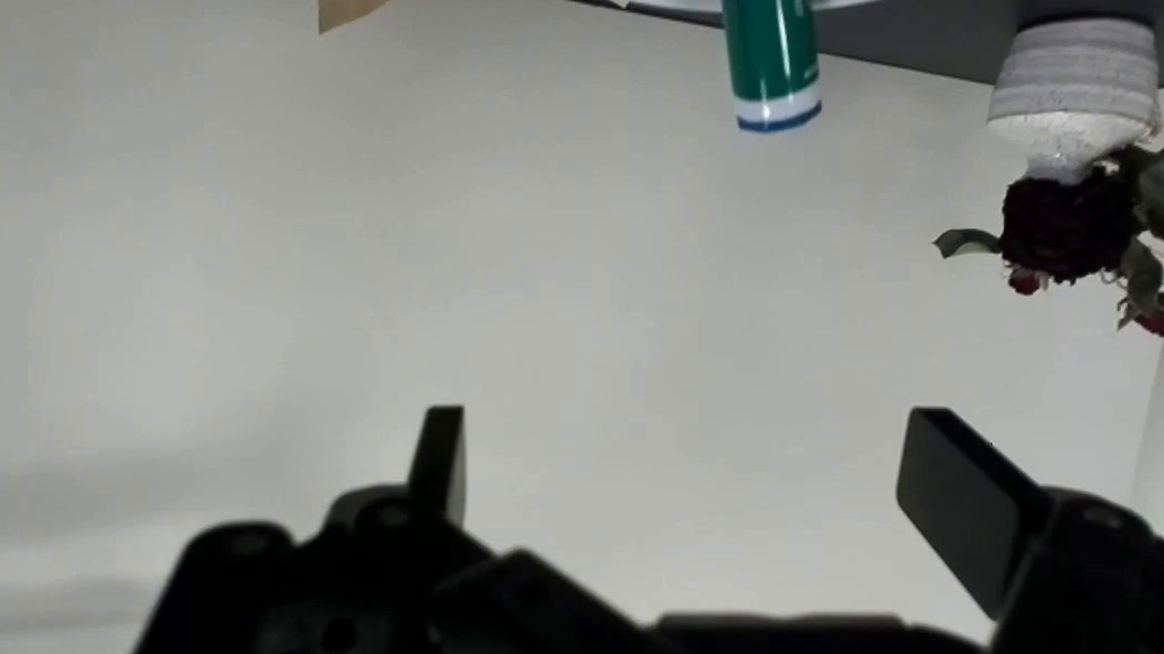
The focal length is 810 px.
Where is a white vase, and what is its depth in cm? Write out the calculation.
Position in the image: (1074, 107)
Endpoints: (1069, 20), (1076, 182)
Size in pixels = sqrt((1076 - 1069)^2 + (182 - 20)^2) = 162 px
Actual size ≈ 8.4 cm
Depth = focal length * actual size / size in pixels = 810 * 8.4 / 162 = 42.0 cm
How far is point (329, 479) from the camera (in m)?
0.620
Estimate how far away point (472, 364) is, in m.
0.607
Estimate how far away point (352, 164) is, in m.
0.561
